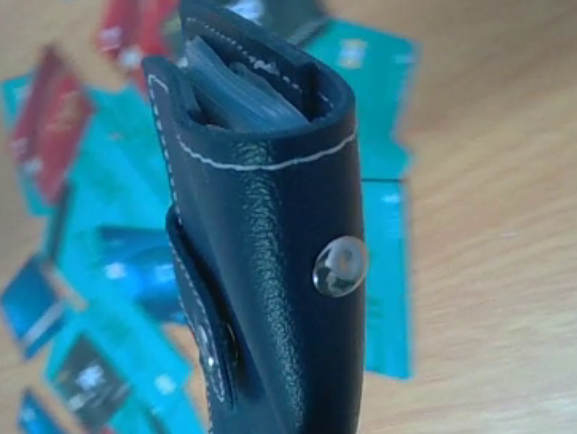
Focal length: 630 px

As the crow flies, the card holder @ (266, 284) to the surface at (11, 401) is 20.0 inches.
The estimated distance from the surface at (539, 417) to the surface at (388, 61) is 5.7 inches.
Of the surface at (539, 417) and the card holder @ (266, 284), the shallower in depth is the card holder @ (266, 284).
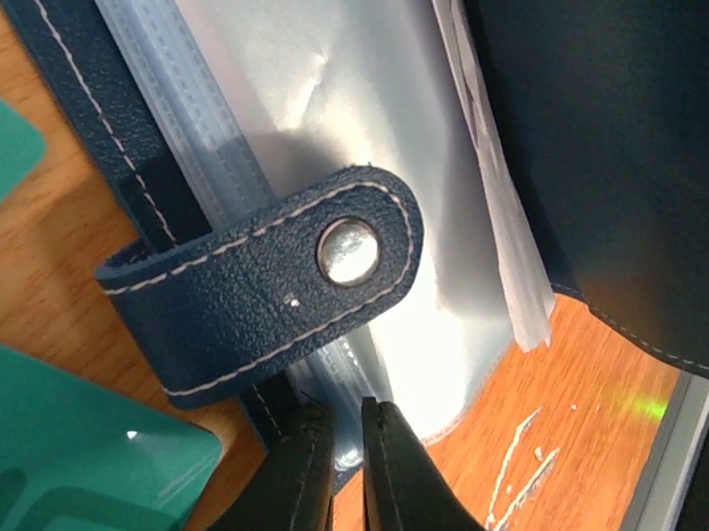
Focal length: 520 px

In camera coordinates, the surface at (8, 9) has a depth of 2.5 inches.
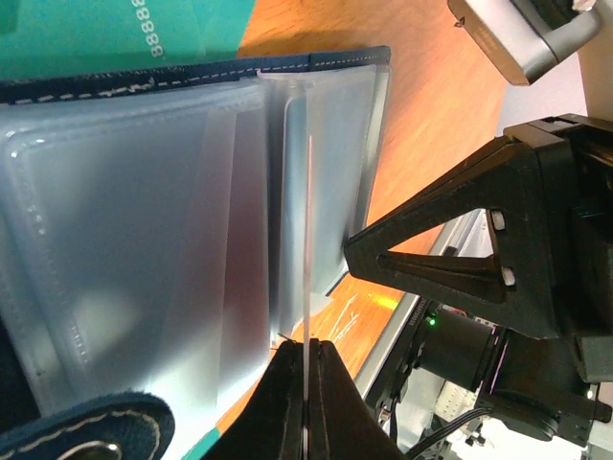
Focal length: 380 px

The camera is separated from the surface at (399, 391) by 13.8 inches.
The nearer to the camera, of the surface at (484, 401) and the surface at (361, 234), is the surface at (361, 234).
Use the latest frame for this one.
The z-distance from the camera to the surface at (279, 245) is 4.4 inches.
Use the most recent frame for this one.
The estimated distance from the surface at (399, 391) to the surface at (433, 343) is 2.2 inches.
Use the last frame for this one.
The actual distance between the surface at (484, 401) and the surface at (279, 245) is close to 11.1 inches.
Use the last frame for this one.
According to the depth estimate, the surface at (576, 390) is 10.6 inches from the camera.
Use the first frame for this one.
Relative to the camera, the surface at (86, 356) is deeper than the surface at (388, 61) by 7.0 inches.
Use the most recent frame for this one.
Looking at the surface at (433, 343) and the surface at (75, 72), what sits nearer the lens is the surface at (75, 72).
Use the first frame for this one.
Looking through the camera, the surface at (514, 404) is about 9.1 inches away.
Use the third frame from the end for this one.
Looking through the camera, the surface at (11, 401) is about 19.8 inches away.
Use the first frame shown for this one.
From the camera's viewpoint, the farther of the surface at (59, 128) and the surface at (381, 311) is the surface at (59, 128).
